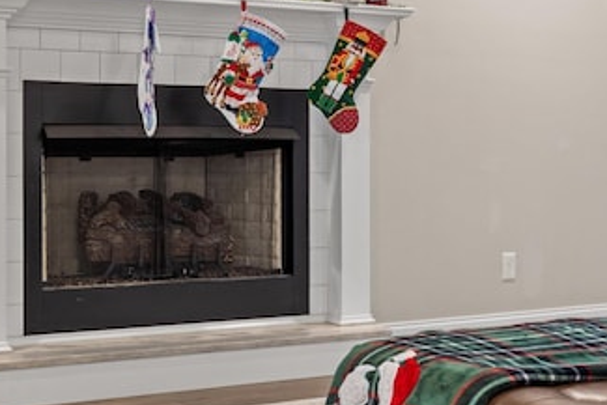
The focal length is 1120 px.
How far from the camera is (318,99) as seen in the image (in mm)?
4523

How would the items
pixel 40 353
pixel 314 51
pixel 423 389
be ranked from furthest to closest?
pixel 314 51 → pixel 40 353 → pixel 423 389

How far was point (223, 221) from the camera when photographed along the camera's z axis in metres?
4.55

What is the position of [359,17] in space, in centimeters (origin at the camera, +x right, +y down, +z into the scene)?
(23, -76, 458)

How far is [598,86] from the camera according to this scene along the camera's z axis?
5.48 meters

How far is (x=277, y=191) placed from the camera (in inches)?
182

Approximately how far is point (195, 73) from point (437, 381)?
99.5 inches

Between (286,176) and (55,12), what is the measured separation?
118 cm

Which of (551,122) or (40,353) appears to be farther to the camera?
(551,122)

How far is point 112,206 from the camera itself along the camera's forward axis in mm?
4284

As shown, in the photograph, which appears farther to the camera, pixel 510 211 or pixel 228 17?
pixel 510 211

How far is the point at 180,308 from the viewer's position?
14.2 feet

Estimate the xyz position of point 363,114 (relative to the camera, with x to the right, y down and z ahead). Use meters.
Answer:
(0.25, -0.37, 4.67)

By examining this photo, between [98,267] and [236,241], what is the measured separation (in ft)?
2.02

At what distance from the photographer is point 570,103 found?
17.7 feet

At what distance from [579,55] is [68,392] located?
2958 mm

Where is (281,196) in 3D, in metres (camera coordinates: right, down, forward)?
(-0.09, -0.02, 4.62)

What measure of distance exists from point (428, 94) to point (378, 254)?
749 millimetres

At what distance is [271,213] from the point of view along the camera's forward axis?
4.64 metres

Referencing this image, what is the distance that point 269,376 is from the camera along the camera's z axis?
4.33 metres

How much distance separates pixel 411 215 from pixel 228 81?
1.16 meters

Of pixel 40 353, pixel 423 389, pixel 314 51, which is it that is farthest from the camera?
pixel 314 51
